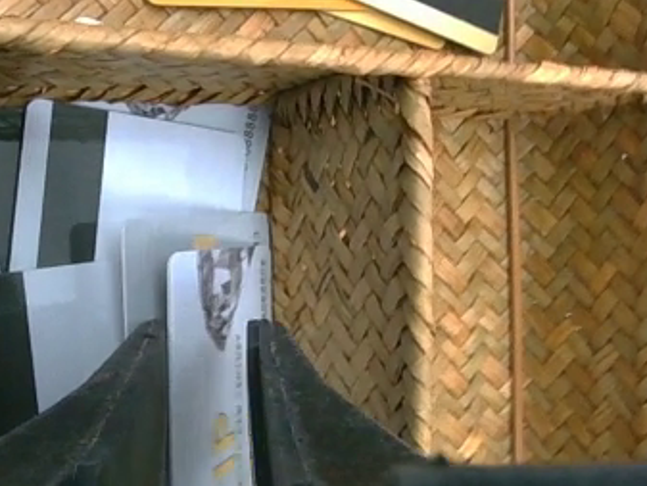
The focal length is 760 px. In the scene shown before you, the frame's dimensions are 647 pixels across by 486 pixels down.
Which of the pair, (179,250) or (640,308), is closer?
(179,250)

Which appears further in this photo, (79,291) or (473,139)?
(473,139)

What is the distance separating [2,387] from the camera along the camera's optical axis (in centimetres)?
15.4

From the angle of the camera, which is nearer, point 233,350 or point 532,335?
point 233,350

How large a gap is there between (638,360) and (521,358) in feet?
0.129

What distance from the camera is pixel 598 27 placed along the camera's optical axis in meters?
0.206

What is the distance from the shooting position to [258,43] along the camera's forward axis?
0.124 m

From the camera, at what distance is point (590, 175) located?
21.2 cm

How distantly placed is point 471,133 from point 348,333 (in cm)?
9.0

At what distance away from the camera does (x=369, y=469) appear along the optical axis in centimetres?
7.8

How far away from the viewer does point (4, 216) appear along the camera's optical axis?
15.5cm

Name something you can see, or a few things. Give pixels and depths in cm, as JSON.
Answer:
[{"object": "tray", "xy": [350, 216], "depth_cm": 16.3}, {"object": "white credit card", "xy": [219, 408], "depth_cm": 17.4}]

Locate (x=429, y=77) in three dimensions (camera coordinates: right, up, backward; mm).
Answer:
(20, 31, -146)

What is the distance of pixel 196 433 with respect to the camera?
6.74 inches

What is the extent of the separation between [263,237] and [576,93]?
79 millimetres

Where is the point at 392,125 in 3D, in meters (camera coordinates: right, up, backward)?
(0.013, 0.023, -0.147)

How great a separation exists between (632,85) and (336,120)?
0.212ft

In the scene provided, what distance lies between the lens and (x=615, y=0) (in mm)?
200
